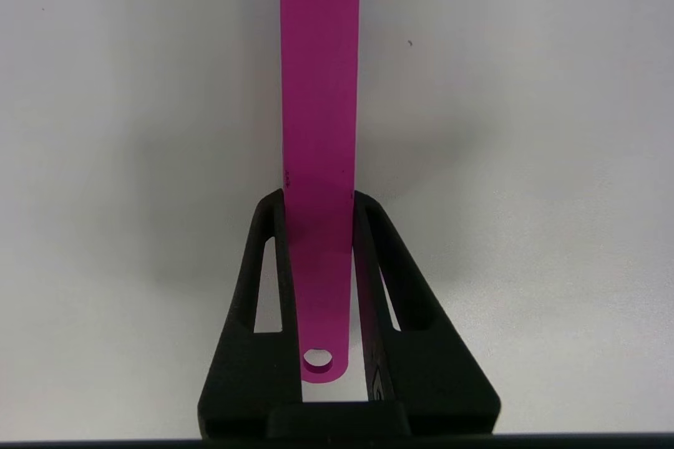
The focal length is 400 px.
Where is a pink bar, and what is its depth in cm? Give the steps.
Position in the image: (319, 125)
Endpoints: (283, 191), (353, 191)
Size in pixels = 353 - 283 = 70 px
True size ≈ 1.9 cm
Depth = focal length · true size / size in pixels = 400 · 1.9 / 70 = 10.9 cm
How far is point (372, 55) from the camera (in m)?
0.118
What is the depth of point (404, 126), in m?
0.123
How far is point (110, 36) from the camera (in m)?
0.119
